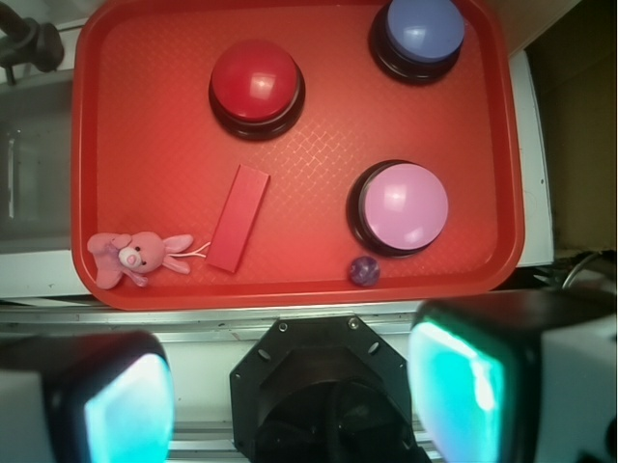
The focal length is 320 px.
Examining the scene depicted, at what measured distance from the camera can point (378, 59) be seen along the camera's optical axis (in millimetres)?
284

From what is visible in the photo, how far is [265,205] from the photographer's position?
11.30 inches

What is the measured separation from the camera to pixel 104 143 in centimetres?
28.9

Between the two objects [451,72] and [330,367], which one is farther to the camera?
[451,72]

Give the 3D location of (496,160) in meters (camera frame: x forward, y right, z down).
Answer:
(0.291, 0.192, -0.071)

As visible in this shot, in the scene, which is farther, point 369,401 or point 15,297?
point 15,297

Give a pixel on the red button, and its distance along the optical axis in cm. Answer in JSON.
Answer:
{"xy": [255, 81], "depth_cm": 25.6}

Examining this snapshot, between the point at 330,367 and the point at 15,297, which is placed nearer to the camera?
the point at 330,367

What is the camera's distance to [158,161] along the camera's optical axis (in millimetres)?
289

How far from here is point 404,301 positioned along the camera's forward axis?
10.82 inches

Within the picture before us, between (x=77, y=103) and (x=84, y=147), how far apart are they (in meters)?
0.04

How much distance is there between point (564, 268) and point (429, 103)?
0.21m

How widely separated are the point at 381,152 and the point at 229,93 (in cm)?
14.3

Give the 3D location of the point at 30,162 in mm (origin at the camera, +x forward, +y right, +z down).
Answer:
(291, -257, -72)

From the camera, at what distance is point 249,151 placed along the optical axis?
0.948ft

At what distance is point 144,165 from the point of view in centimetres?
28.9

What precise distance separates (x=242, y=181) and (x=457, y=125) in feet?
0.68

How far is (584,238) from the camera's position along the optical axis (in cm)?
27.2
